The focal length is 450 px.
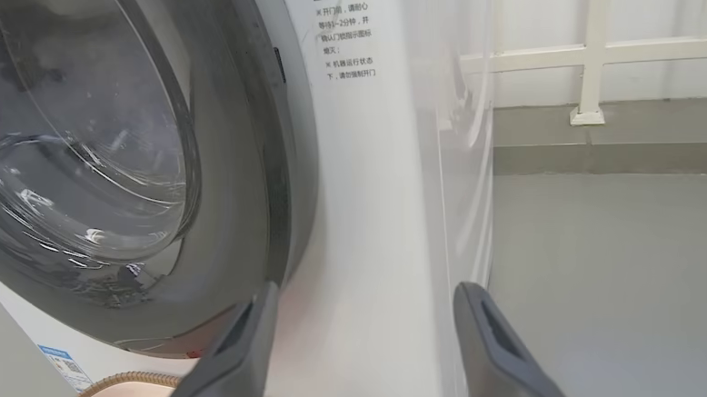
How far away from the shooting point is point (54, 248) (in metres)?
0.411

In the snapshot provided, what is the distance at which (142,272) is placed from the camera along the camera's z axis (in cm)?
36.7

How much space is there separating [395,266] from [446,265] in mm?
56

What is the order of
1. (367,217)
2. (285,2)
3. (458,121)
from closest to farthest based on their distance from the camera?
1. (285,2)
2. (367,217)
3. (458,121)

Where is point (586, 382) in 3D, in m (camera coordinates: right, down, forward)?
(0.283, 0.225, 0.529)

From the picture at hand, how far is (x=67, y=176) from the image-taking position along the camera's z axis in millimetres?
418

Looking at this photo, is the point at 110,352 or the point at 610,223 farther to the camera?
the point at 610,223

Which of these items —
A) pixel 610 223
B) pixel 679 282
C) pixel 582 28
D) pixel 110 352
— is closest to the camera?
pixel 110 352

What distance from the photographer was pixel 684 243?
2.317 ft

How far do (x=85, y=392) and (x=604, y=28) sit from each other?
100.8 cm

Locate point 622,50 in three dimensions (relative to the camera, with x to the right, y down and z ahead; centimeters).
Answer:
(51.2, -28.2, 85.6)

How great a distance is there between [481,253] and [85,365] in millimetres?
529

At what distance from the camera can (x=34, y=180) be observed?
1.386ft

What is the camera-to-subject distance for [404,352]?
34.5 cm

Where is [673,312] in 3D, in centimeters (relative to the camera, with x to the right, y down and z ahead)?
(43.7, 15.6, 59.6)

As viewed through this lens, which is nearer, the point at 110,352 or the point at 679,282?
the point at 110,352

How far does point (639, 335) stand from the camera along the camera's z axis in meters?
0.575

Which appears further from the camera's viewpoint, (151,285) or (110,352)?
(110,352)

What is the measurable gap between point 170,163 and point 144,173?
38 mm

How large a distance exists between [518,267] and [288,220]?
0.565 m

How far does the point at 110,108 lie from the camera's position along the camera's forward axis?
349mm

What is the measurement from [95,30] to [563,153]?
34.03 inches

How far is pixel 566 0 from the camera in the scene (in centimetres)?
89.8
